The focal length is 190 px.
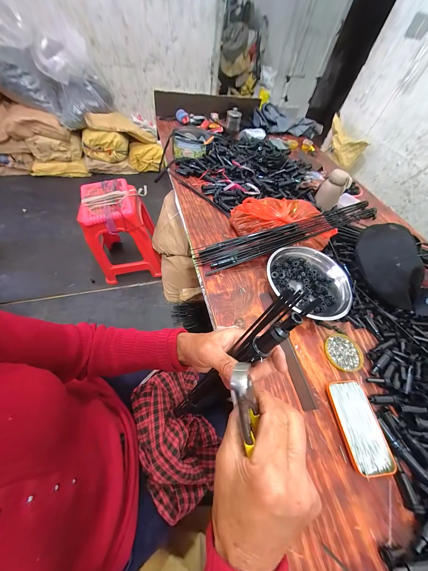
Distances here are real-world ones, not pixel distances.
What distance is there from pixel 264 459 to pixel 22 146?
271.4 centimetres

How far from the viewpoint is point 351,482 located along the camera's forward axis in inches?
13.06

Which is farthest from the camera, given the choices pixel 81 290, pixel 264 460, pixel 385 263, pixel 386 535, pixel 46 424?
pixel 81 290

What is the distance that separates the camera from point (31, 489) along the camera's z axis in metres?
0.17

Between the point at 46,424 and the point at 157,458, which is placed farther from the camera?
the point at 157,458

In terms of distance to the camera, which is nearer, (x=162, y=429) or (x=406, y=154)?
(x=162, y=429)

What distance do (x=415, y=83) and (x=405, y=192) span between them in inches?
27.17

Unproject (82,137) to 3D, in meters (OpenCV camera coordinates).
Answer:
(-1.245, -1.396, 1.816)

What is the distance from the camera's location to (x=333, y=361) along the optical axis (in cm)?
44.4

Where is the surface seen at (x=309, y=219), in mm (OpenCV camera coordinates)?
(284, -199, 575)

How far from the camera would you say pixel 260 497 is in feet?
0.45

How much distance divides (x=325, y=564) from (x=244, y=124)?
5.342ft

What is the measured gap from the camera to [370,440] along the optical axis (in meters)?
0.36

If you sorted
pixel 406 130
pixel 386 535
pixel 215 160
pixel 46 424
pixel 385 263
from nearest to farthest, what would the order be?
pixel 46 424
pixel 386 535
pixel 385 263
pixel 215 160
pixel 406 130

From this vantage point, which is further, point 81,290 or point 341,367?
point 81,290

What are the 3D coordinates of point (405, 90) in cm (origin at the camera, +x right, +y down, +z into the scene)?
(135.5, -137.8, 136.3)

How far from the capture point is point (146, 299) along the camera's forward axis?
1321 mm

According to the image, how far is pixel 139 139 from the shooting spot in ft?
6.60

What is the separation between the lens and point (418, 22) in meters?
1.28

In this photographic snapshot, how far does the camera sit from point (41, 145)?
173.2cm

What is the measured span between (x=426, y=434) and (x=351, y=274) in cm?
39.6

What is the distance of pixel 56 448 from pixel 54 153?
2.51 meters

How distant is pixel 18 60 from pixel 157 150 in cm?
106.8
